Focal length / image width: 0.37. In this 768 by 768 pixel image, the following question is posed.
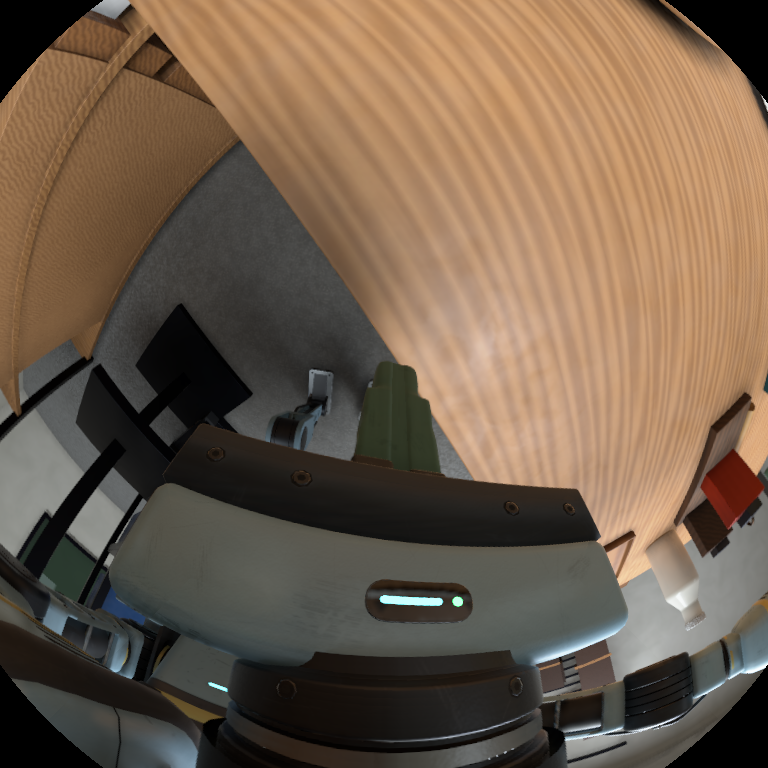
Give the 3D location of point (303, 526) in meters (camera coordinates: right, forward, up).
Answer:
(-0.015, 0.048, -0.027)

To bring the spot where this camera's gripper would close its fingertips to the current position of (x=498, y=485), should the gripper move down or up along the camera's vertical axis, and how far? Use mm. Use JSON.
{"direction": "down", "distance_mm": 29}

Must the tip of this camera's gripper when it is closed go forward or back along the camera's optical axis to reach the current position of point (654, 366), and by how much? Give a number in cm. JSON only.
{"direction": "forward", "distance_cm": 3.8}

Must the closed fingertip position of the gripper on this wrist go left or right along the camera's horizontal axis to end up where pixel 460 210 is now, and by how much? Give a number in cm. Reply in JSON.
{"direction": "right", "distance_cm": 4.2}

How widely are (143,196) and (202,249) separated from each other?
325 millimetres

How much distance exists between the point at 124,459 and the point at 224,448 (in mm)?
1136

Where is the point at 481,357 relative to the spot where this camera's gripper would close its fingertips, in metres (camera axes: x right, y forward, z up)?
(0.065, 0.045, 0.017)

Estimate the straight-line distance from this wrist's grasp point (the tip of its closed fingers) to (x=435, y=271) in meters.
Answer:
0.075

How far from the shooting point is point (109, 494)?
1.890m

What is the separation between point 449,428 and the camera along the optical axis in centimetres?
23.1

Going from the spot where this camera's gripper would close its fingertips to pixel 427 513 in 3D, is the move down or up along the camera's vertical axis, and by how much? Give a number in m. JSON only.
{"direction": "down", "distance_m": 0.030}

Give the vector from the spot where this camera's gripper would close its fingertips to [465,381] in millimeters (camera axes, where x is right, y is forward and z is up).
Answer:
(56, 55, -1)

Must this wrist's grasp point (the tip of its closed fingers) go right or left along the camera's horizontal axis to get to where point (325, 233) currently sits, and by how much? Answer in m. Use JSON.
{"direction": "left", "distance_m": 0.041}

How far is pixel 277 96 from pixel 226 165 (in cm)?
93.2

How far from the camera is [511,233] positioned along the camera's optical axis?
0.153 metres

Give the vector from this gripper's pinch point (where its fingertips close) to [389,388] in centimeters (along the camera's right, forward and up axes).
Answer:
(-0.3, -3.0, -0.4)

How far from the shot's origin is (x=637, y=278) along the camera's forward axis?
0.507ft

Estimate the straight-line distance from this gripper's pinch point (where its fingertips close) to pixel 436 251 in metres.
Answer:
0.085

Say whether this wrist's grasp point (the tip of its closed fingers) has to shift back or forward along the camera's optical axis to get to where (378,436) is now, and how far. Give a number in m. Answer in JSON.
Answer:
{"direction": "back", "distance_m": 0.059}

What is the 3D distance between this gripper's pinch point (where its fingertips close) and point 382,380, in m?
0.025
